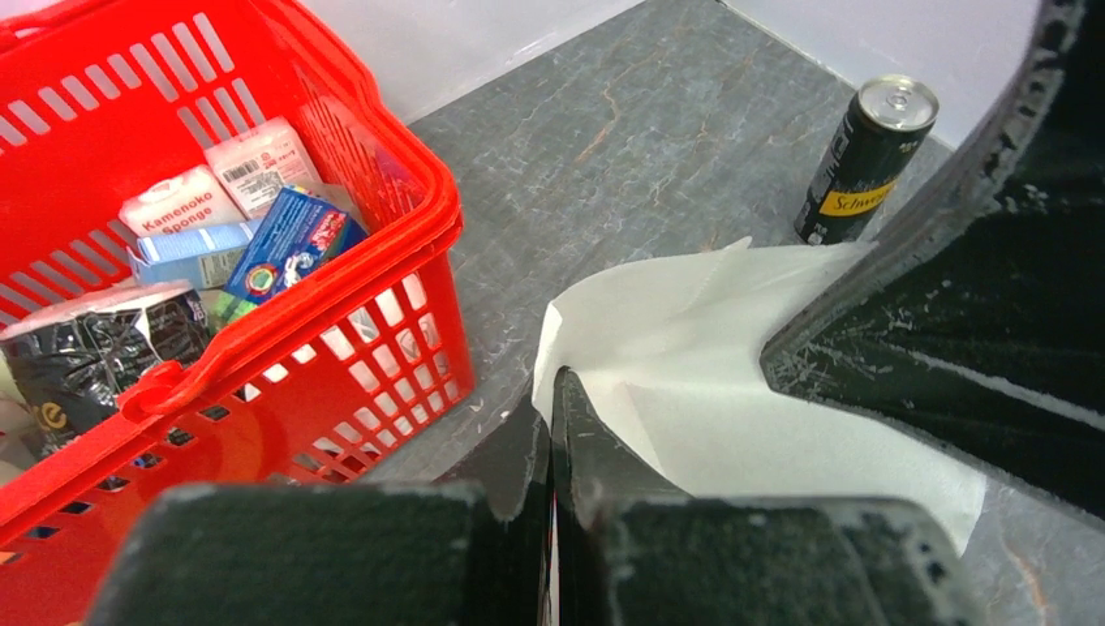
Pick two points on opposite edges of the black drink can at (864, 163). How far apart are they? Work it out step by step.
Real size ≈ 5.5 cm
Edge pixels: (831, 142), (895, 183)
Size in pixels = √((895 - 831)² + (183 - 142)²) = 76 px
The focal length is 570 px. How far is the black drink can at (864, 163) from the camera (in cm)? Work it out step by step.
Distance from the camera = focal length · real size / size in pixels = 570 · 5.5 / 76 = 41.2 cm
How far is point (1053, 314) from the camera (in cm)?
8.5
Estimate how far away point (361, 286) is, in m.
0.239
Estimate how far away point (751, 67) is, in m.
0.628
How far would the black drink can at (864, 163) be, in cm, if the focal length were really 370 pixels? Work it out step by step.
Distance from the camera = focal length · real size / size in pixels = 370 · 5.5 / 76 = 26.8 cm
